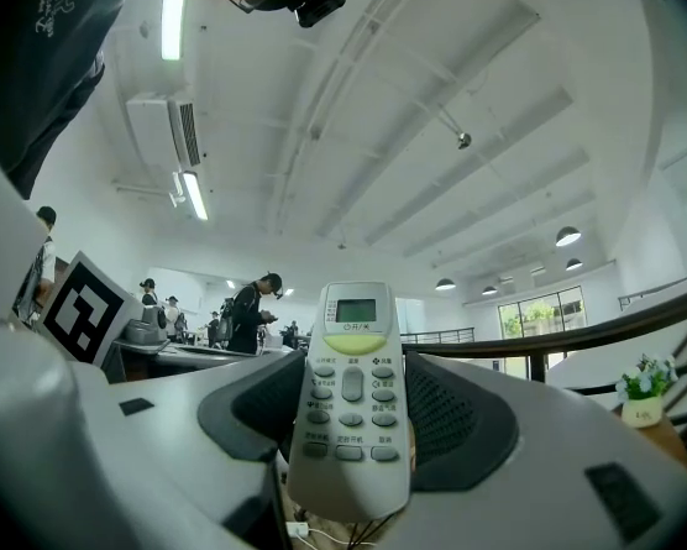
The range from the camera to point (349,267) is 5.5 m.
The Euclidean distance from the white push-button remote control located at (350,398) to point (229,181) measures 3.9 m.
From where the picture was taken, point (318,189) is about 3.4 m away.
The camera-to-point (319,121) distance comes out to 1.9 m.
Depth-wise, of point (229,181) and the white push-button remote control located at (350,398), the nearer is the white push-button remote control located at (350,398).
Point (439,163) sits 2.8 m from the camera.
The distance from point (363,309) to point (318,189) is 3.7 m.
